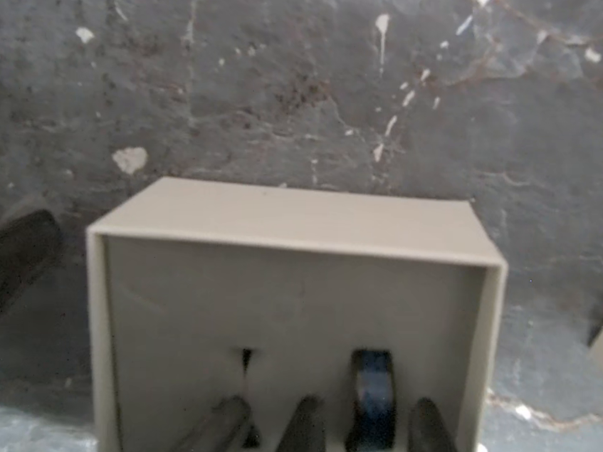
distance camera the surface at (570, 296)
Measure in cm. Round it.
11 cm

Distance between the surface at (496, 355) and the surface at (561, 384) please
Measure in cm. Round it.
2 cm

the camera and the surface at (496, 355) less than 8 cm apart? Reply YES or NO.
NO

Depth of the surface at (368, 1) from the viewer? Measure in cm. Round it.
10 cm

From the camera, how far is the surface at (396, 204)? Measure in cm. Round it.
11 cm

